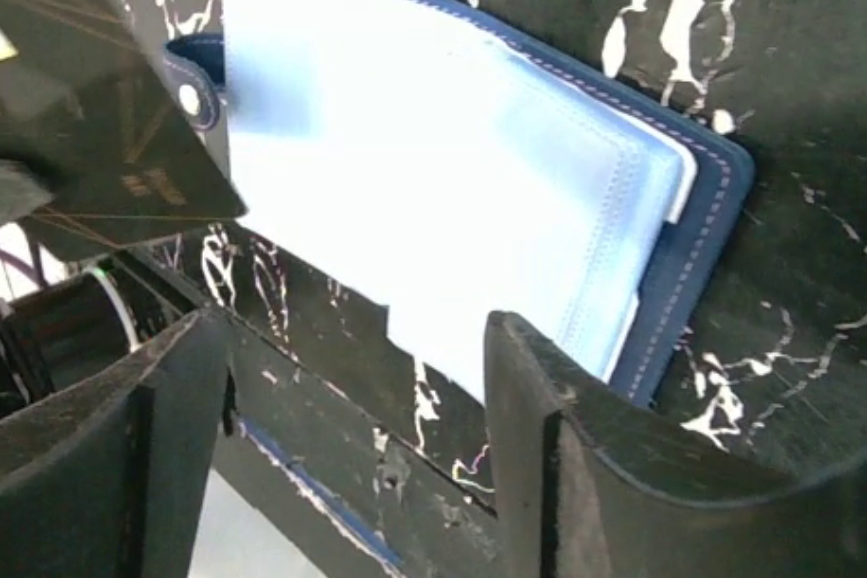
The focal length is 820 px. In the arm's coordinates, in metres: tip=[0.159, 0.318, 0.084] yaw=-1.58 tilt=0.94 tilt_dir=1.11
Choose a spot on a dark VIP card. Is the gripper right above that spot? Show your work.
Dark VIP card: at (8, 61)
Where the gripper would land: (557, 229)
Offset right in the picture ≈ -0.069 m
Offset up in the picture ≈ 0.039 m
Picture right, in the arm's axes = (cos(yaw), sin(yaw)) = (cos(-1.58), sin(-1.58)) = (-0.009, -1.000)
Picture up, in the arm's axes = (-sin(yaw), cos(yaw)) = (1.000, -0.009)
Move = offset right × picture right + offset up × picture up = -0.069 × (-0.009, -1.000) + 0.039 × (1.000, -0.009) = (0.040, 0.069) m
New position = tip + move = (0.159, 0.318) + (0.040, 0.069) = (0.199, 0.387) m
Length of the move = √(0.040² + 0.069²) = 0.080 m
Lined up (within 0.02 m)? 0.080 ≥ 0.02, so no
